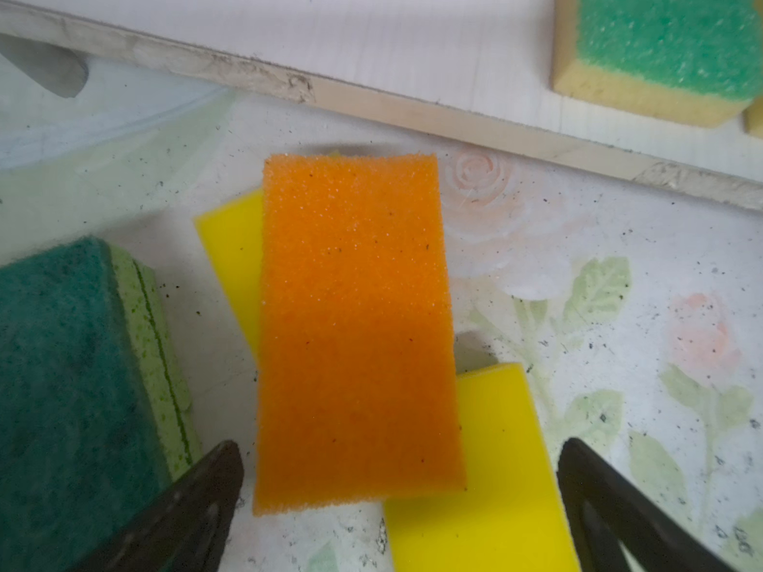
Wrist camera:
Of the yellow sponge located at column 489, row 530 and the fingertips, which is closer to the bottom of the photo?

The yellow sponge located at column 489, row 530

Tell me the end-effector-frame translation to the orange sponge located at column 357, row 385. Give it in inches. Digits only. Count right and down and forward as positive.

[-0.6, -0.3, 0.9]

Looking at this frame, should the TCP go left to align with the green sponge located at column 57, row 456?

Yep

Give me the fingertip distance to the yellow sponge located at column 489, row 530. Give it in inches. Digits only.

2.5

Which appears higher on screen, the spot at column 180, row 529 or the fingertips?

The fingertips

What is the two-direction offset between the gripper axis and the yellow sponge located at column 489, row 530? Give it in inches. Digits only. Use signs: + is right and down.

[1.4, 2.1]

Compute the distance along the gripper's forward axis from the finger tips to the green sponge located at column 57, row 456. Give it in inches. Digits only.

0.4

